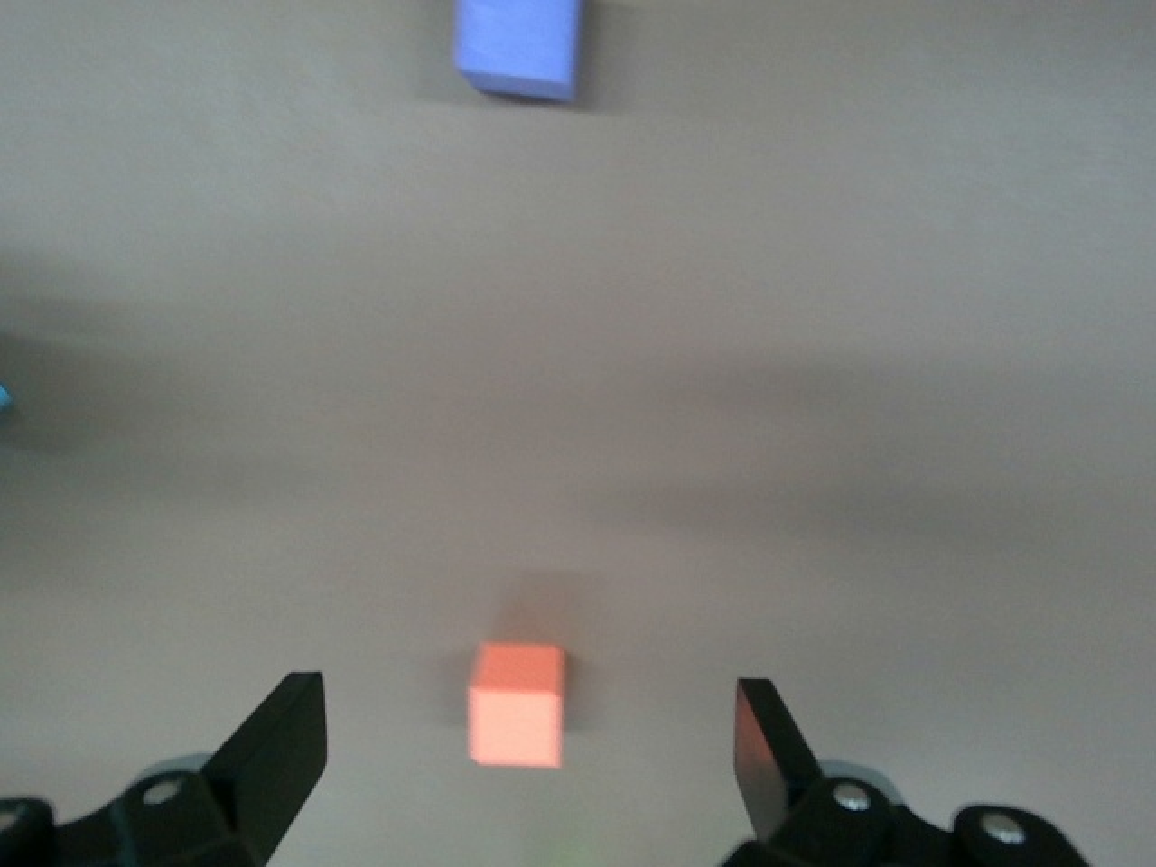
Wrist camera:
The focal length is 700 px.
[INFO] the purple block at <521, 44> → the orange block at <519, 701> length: 415 millimeters
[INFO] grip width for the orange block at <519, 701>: 68 millimeters
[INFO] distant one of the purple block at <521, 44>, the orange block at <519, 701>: The orange block
